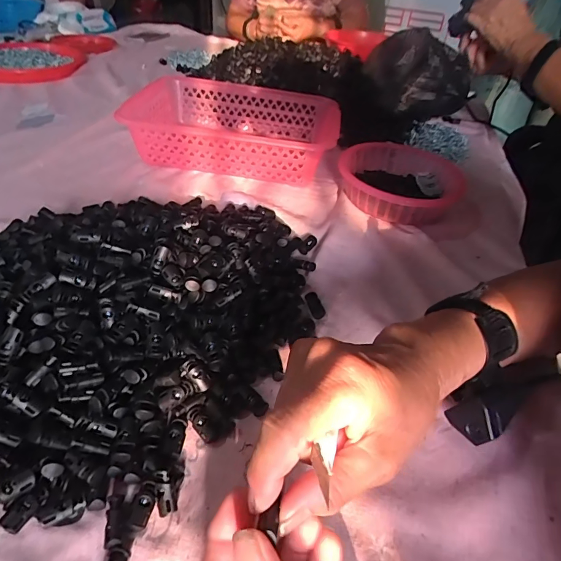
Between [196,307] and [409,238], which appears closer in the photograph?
[196,307]

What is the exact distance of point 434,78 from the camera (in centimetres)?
67.3

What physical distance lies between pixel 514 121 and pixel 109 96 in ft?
3.077

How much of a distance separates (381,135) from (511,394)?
0.553 m

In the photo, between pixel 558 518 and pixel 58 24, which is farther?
pixel 58 24

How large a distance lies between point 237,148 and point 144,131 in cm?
12.4

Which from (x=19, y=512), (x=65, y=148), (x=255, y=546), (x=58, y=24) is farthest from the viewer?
(x=58, y=24)

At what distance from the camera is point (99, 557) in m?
0.230

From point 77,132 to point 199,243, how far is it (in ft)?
1.316

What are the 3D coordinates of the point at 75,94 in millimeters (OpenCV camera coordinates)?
(-389, -353, 756)

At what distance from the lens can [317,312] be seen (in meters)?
0.389

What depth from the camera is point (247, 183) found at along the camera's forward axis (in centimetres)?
57.7

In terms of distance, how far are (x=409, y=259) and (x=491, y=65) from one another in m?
0.529

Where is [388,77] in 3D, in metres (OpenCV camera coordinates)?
(0.191, -0.358, 0.699)

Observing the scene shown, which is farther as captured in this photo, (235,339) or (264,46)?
(264,46)

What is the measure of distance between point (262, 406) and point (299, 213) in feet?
0.957

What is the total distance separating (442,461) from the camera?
0.959ft

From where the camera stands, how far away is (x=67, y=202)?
497 millimetres

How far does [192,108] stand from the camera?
0.681 m

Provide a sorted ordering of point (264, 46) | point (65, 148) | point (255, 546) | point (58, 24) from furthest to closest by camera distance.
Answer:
point (58, 24), point (264, 46), point (65, 148), point (255, 546)

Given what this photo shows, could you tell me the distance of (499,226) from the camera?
0.532 metres

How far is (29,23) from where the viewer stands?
1.073 metres

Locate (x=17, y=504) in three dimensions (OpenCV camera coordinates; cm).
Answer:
(-15.9, 13.6, 24.0)
